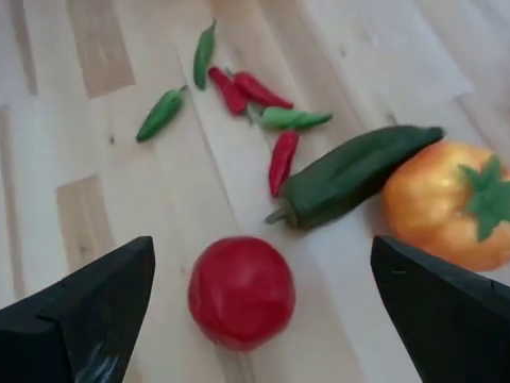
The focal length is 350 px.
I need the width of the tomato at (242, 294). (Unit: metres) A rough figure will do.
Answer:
0.06 meters
